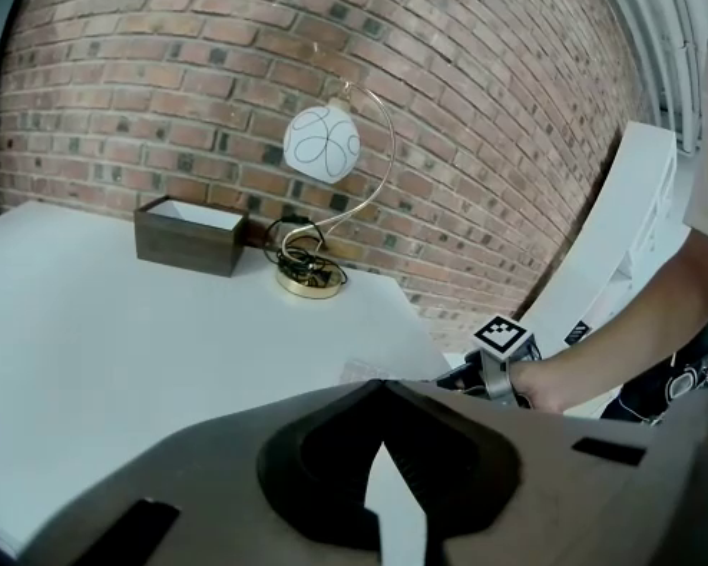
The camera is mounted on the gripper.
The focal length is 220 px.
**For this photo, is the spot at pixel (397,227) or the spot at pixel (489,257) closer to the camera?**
The spot at pixel (397,227).

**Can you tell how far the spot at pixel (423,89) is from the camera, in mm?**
384 mm.

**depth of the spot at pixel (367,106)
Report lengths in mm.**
396 mm.

